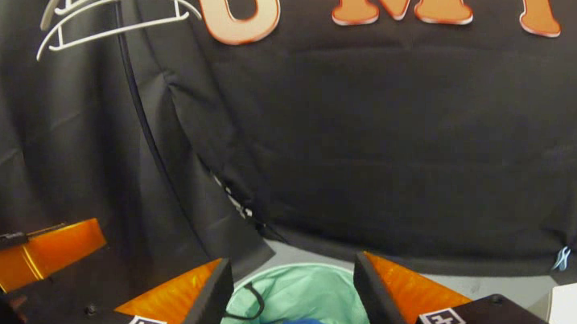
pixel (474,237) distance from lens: 31 in.
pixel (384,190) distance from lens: 33 in.
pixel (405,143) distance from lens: 28 in.
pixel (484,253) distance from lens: 32 in.
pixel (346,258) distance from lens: 44 in.
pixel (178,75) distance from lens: 36 in.
